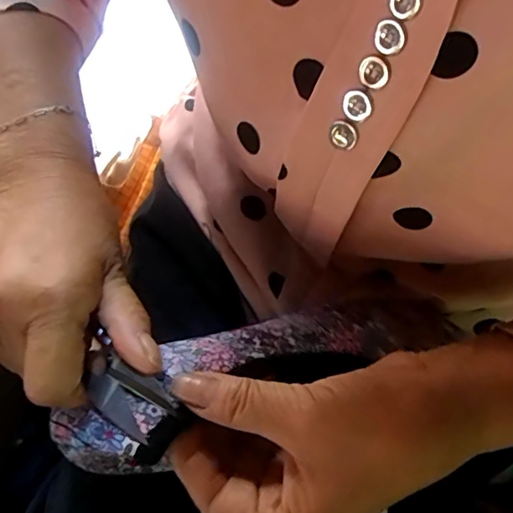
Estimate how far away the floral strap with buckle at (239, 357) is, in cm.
26.7
